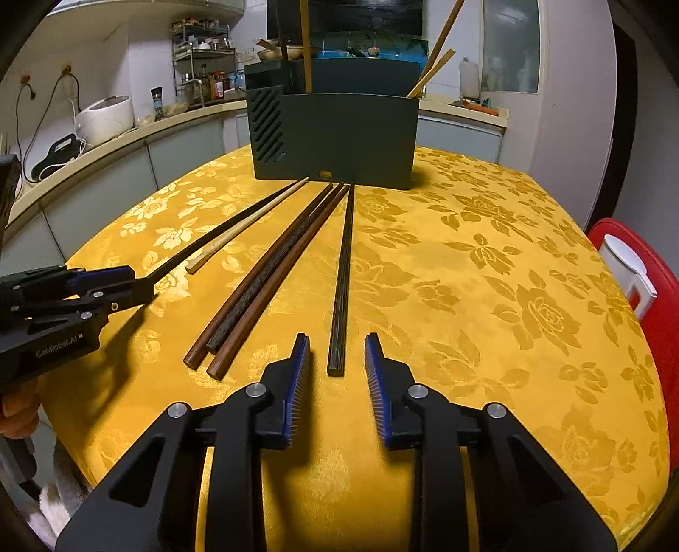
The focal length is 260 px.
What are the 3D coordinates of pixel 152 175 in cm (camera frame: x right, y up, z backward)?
(-64.0, 35.7, -68.6)

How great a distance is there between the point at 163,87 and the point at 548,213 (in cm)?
161.0

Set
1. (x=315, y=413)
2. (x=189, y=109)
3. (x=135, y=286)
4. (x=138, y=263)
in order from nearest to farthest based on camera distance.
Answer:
(x=315, y=413) → (x=135, y=286) → (x=138, y=263) → (x=189, y=109)

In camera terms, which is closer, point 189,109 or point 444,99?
point 189,109

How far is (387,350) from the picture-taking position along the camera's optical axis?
0.13 metres

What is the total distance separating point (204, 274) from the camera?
176mm

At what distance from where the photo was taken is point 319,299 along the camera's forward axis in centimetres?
15.9

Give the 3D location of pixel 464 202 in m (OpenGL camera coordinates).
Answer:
(0.152, 0.091, -0.278)

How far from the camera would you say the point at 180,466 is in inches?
1.82

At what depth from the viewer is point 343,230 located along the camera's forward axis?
22.0 centimetres

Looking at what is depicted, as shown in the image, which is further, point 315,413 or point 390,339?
point 390,339

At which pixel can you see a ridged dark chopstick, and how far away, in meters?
(341, 276), 0.172 meters

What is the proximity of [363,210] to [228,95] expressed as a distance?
4.565 feet

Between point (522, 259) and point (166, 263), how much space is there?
12.24 inches

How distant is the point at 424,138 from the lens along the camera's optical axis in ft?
2.76

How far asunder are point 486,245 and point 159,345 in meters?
0.27

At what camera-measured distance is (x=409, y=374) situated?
0.09 metres

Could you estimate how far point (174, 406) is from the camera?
0.211 feet
